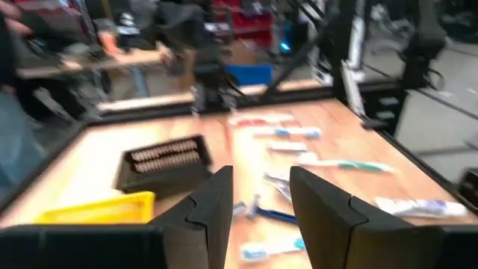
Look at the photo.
[request] Which way, up or down in the wrist camera picture, should the jaws move so they point straight at the razor seen at column 261, row 211? Use a full sentence.
[reply] Going by the hand-eye camera, the hand must shift toward the razor seen at column 261, row 211 down.
[request] How much farther forward along the gripper's axis is the razor seen at column 261, row 211 than the fingertips in m? Use a full sentence.
[reply] Counting only the direction the gripper points, the razor seen at column 261, row 211 is ahead of the jaw tips by 0.208 m.
